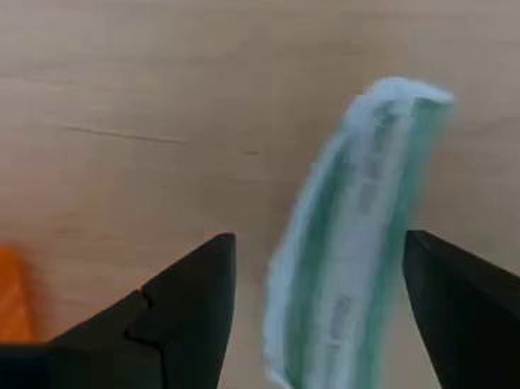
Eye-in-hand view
Input: how far left or right do the fingers have to go to be in line with the wrapped strip located at (350, 239)
I need it in millimetres. No need to be exact.
Output: 9 right
Input: How far must the jaws travel forward to reach the level of the wrapped strip located at (350, 239)? I need it in millimetres. No need to be exact. Leave out the unit.
Output: 5
